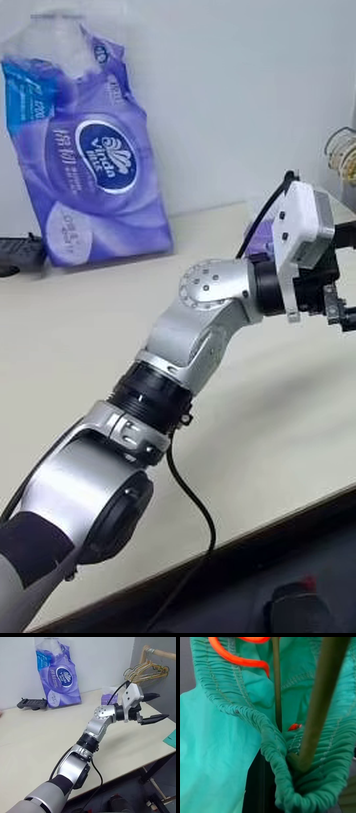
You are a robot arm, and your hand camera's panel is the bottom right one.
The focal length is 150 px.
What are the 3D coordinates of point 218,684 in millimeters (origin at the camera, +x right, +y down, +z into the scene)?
(-34, -28, 99)

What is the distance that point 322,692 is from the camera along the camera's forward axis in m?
0.069

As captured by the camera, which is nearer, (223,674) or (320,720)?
(320,720)

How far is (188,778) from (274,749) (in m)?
0.159

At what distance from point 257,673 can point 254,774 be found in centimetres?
7.9

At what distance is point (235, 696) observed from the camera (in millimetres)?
100

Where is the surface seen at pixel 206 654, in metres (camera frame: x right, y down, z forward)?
(-0.042, -0.048, 0.097)

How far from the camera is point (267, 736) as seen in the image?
6.6 cm

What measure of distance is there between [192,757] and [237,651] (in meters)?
0.141

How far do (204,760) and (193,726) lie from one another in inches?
1.86

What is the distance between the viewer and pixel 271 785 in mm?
60

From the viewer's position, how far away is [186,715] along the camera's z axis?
19.2 cm

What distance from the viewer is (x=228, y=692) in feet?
0.325

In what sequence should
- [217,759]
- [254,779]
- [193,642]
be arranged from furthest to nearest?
[217,759]
[193,642]
[254,779]

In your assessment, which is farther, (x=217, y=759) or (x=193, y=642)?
(x=217, y=759)

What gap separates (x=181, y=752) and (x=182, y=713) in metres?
0.052

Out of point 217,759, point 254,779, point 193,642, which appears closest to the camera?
point 254,779

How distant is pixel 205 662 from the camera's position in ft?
0.317

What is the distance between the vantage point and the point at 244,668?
10.7cm

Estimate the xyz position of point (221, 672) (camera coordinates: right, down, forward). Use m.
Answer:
(-0.033, -0.037, 0.101)

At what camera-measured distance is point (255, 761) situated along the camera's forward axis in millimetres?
66

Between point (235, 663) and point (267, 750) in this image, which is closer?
point (267, 750)

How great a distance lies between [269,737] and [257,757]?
0.035ft
